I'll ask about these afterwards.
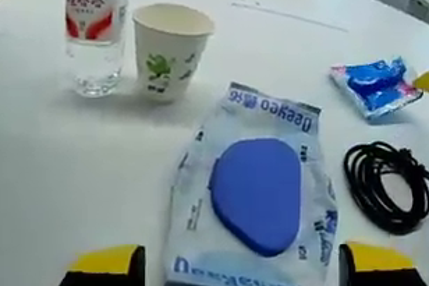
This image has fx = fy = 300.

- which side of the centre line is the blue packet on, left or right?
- right
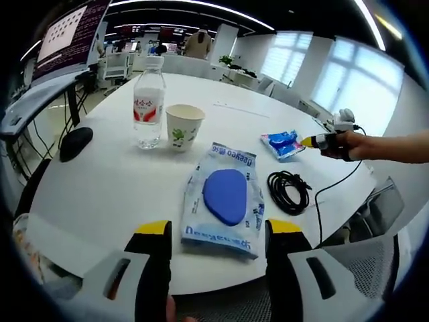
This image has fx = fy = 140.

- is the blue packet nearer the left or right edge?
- right
